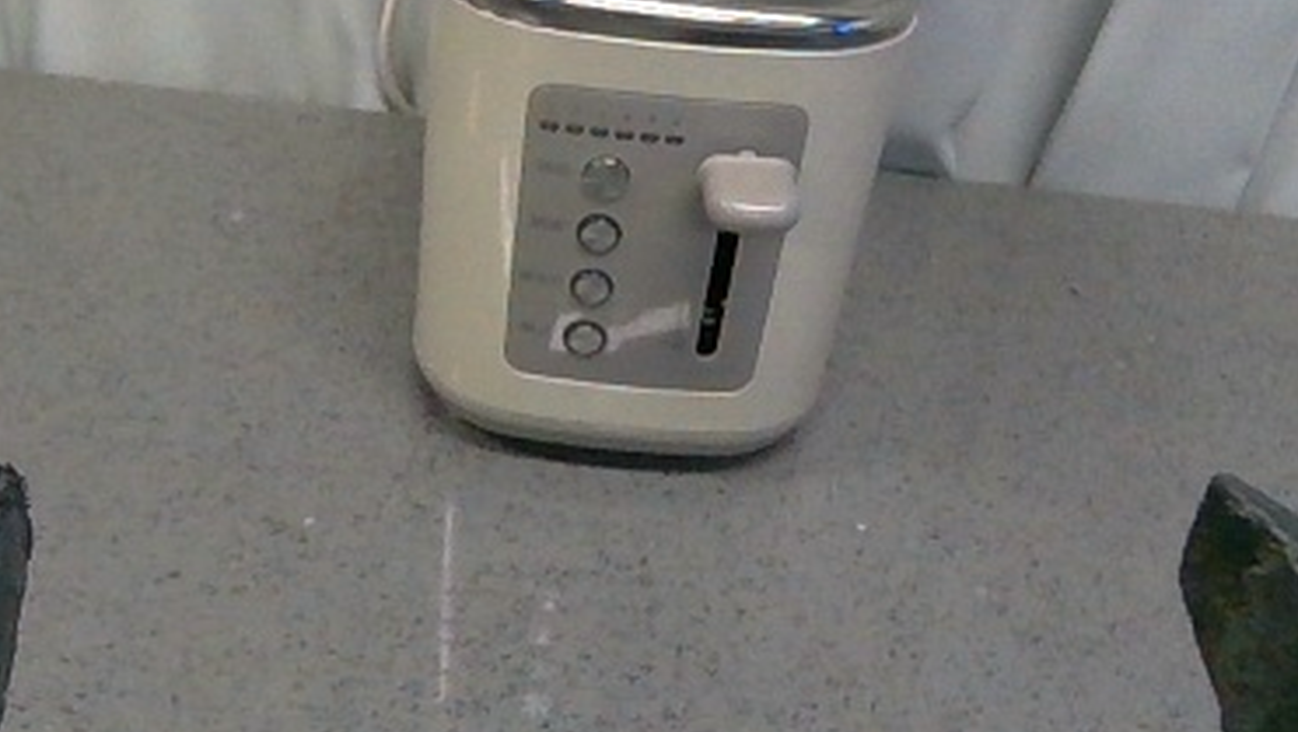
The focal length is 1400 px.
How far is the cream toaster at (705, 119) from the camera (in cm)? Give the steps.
Real span ~ 14.4 cm
Endpoints: (417, 87), (879, 139)
Apparent span = sqrt((879 - 417)**2 + (139 - 87)**2) = 465 px
Depth = focal length * real span / apparent span = 1400 * 14.4 / 465 = 43.4 cm
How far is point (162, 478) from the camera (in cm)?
47.8
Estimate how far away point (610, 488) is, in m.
0.488
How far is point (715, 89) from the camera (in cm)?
40.6
